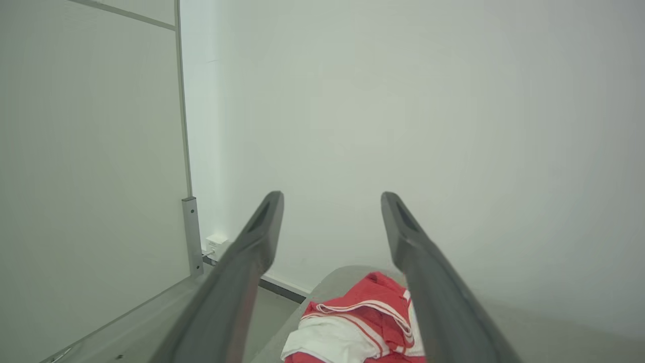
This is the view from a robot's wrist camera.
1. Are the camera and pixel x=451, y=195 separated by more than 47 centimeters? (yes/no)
Yes
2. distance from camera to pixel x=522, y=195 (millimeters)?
534 millimeters
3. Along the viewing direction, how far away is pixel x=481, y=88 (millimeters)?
537 millimeters
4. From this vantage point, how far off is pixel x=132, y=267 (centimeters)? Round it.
71 centimeters
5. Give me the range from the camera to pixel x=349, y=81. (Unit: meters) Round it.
0.66 meters
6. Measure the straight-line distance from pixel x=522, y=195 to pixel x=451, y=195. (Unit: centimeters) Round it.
15 centimeters
